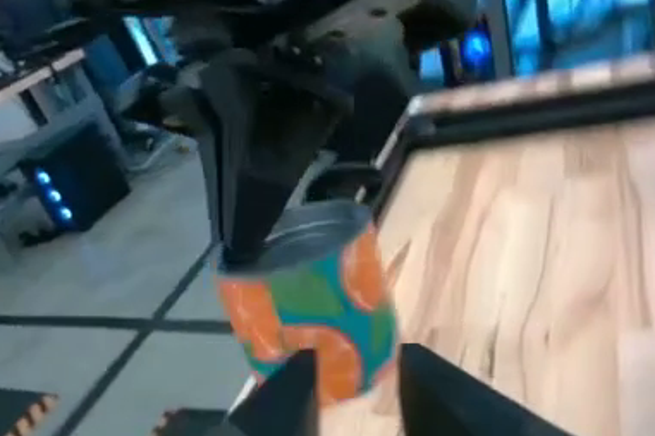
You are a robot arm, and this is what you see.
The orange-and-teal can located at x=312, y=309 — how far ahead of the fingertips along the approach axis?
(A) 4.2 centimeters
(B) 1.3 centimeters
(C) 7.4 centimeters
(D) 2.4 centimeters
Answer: (C)
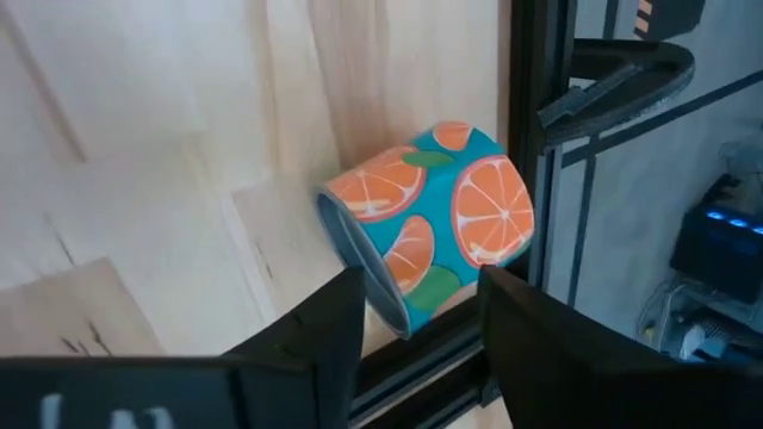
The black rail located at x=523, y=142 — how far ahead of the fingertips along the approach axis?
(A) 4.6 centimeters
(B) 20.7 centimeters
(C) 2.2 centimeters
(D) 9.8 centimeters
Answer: (D)
